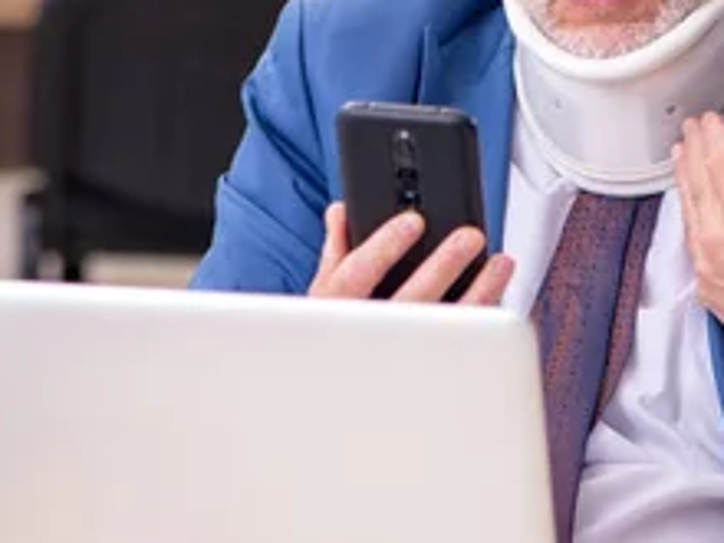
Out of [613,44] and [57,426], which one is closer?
[57,426]

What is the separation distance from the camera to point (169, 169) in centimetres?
390

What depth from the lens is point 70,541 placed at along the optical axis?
139 cm

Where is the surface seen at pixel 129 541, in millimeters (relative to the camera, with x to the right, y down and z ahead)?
(-100, 116, 1382)

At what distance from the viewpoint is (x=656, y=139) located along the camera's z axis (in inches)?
74.8

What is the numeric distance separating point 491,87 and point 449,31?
56 millimetres

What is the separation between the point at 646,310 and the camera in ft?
6.26

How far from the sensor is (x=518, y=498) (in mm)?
1320

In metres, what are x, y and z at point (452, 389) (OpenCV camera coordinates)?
(0.04, 0.05, 1.31)

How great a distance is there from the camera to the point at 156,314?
1339 mm

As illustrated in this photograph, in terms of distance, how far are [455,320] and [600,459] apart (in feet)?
1.97

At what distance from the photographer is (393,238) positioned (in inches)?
64.3

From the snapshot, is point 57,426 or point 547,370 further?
point 547,370

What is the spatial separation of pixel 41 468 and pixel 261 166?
25.0 inches

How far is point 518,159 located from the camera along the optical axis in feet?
6.49

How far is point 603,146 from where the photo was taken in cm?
191

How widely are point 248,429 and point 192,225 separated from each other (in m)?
2.58

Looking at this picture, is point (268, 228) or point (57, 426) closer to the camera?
point (57, 426)

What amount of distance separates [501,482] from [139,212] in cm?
264

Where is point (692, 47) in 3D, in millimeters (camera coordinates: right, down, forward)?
(194, -131, 1873)

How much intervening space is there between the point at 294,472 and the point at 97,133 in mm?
2594
